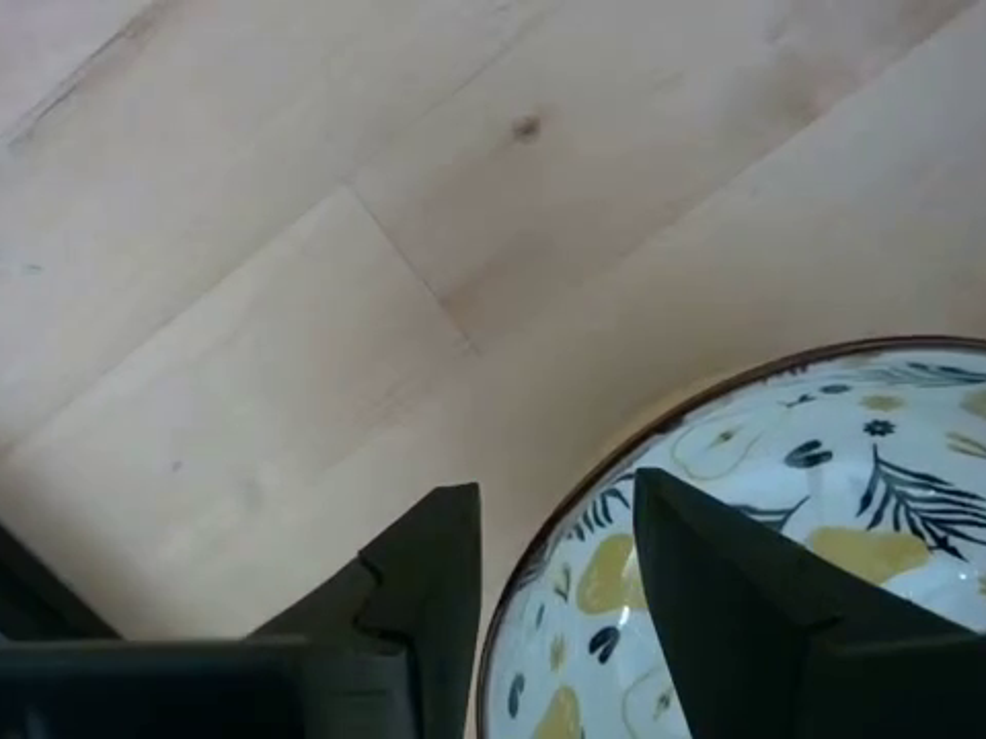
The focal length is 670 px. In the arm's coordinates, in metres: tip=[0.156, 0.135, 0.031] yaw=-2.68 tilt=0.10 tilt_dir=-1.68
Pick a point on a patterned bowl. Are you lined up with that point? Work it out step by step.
Patterned bowl: pixel (929, 454)
Spot straight below the gripper: (527, 415)
Error right in the picture ≈ 0.072 m
Error up in the picture ≈ 0.000 m
Picture right, in the arm's axes = (cos(yaw), sin(yaw)) = (cos(-2.68), sin(-2.68)) = (-0.895, -0.445)
Picture up, in the arm's axes = (-sin(yaw), cos(yaw)) = (0.445, -0.895)
Move = error right × picture right + error up × picture up = 0.072 × (-0.895, -0.445) + 0.000 × (0.445, -0.895) = (-0.064, -0.032) m
Goal = tip + move = (0.156, 0.135) + (-0.064, -0.032) = (0.092, 0.103) m
Distance to move = √((-0.064)² + (-0.032)²) = 0.072 m
Lined up (within 0.02 m)? 0.072 ≥ 0.02, so no
